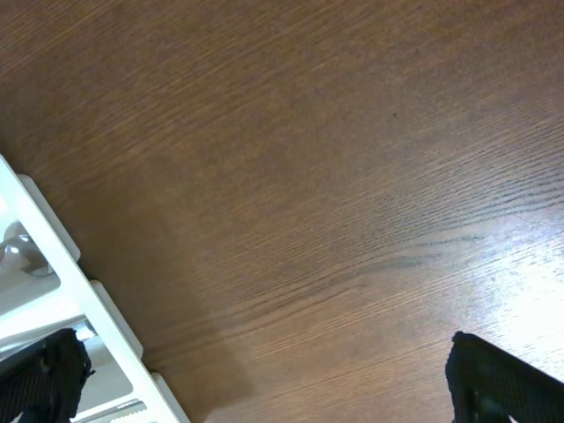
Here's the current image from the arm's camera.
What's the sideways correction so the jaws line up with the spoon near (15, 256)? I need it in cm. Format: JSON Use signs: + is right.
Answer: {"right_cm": -22.9}
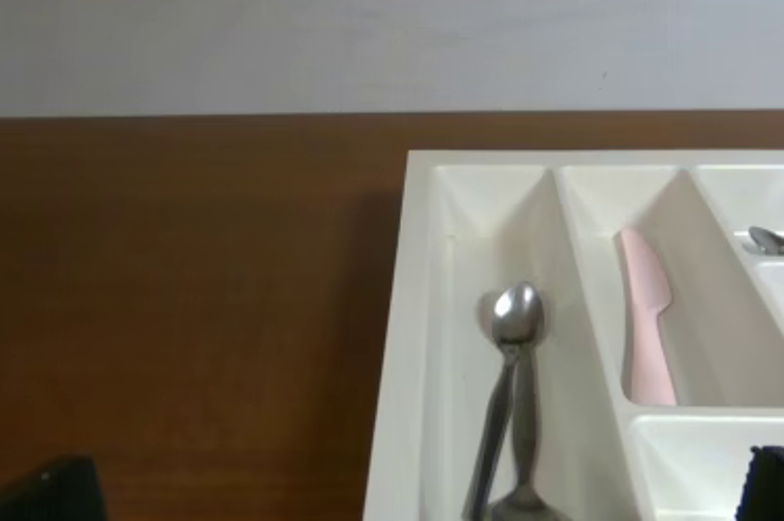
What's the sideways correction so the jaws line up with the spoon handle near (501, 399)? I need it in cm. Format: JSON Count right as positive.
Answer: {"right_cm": 3.6}
